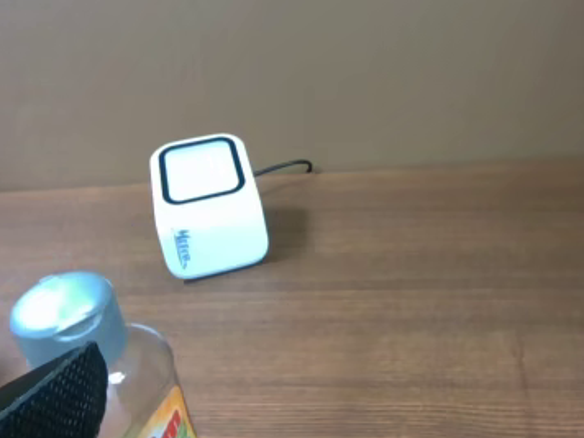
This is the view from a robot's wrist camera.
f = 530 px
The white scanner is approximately 0.087 meters in width.
